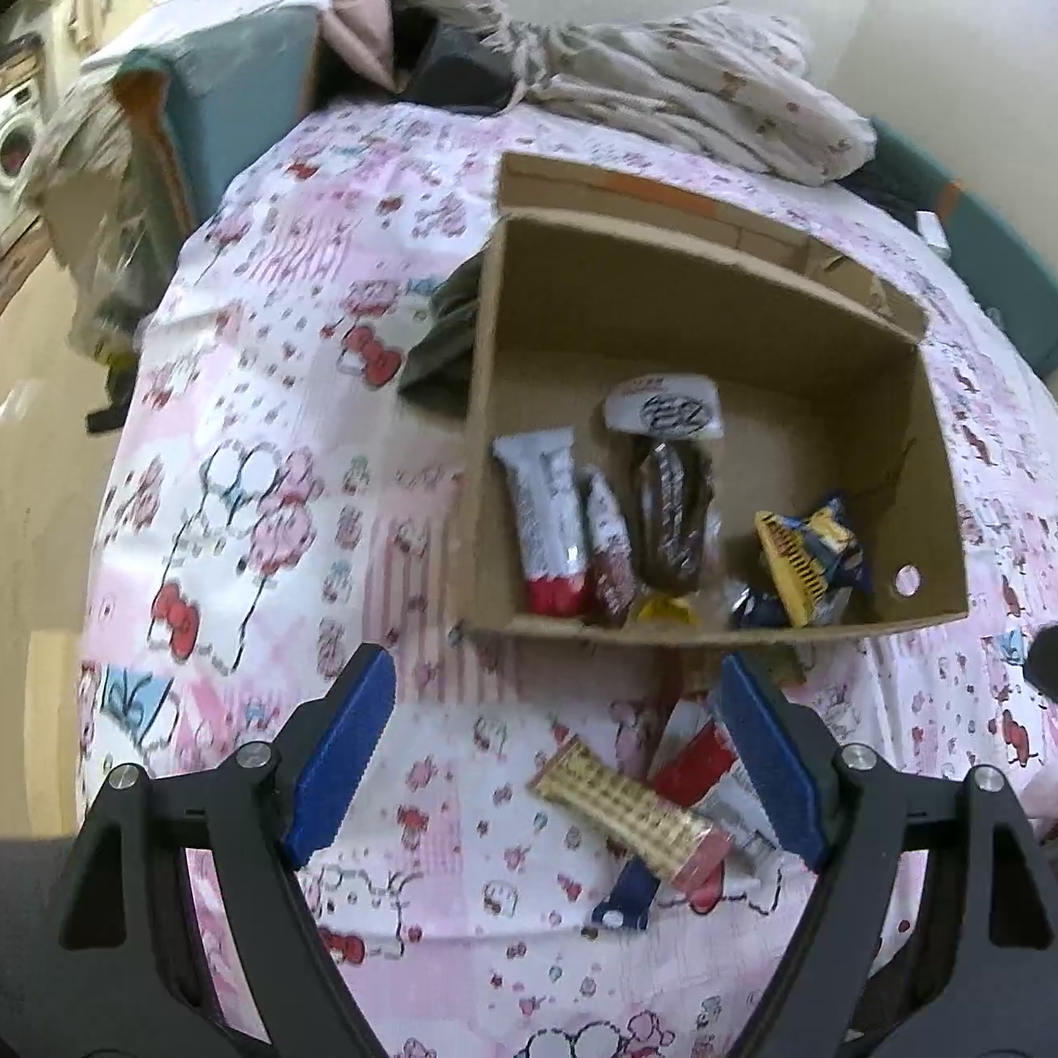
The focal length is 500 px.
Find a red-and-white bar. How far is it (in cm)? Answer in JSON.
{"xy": [544, 520], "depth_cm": 26.0}
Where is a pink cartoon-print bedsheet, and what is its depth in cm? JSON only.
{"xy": [243, 504], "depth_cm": 24.8}
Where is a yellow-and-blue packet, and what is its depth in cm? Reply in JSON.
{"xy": [811, 562], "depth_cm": 26.5}
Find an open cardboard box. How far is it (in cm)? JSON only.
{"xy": [934, 456], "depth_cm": 24.9}
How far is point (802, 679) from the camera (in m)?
0.27
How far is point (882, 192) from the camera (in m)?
0.86
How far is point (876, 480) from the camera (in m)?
0.30
